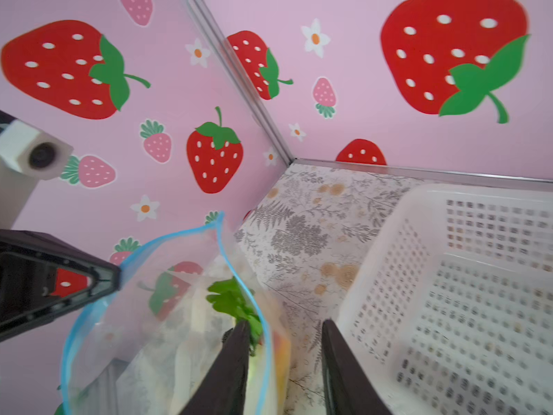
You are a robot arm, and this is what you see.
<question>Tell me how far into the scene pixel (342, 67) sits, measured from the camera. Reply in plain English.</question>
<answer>Relative to the camera, pixel (342, 67) sits at a depth of 45 centimeters.</answer>
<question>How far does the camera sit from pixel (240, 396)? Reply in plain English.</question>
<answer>The range from the camera to pixel (240, 396) is 8 centimeters.</answer>
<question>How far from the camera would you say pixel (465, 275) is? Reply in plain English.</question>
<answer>In this image, the depth of pixel (465, 275) is roughly 31 centimeters.</answer>
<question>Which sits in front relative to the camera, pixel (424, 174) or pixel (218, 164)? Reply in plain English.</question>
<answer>Of pixel (424, 174) and pixel (218, 164), nearest the camera position is pixel (424, 174).</answer>
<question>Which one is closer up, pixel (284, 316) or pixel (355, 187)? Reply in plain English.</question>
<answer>For pixel (284, 316) versus pixel (355, 187), closer to the camera is pixel (284, 316).</answer>
